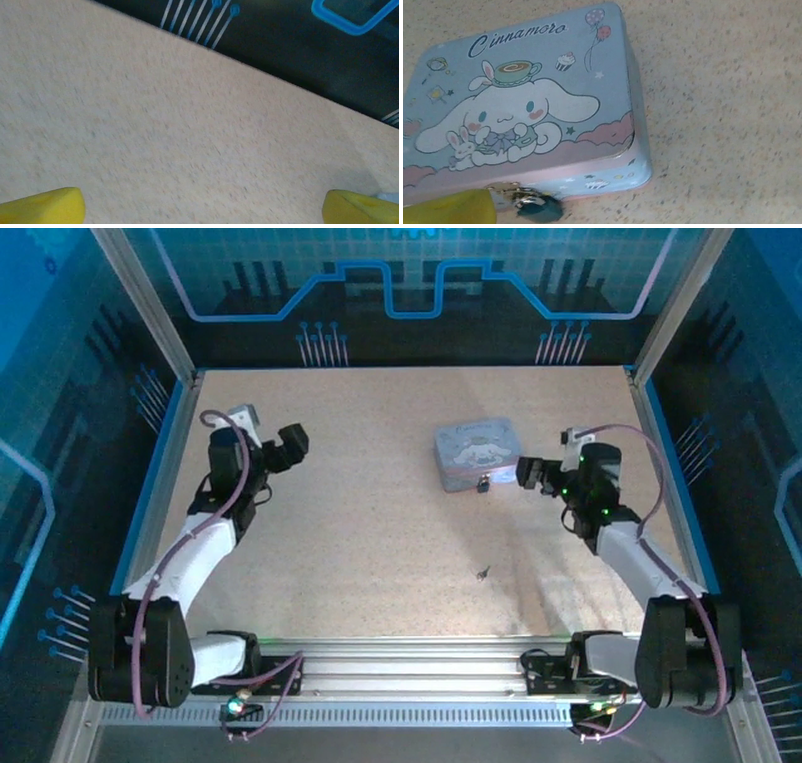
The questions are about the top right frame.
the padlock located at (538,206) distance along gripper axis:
8.8cm
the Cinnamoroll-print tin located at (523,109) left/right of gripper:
Left
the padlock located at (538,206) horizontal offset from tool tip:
Left by 7.5cm
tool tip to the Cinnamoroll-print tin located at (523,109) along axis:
10.9cm
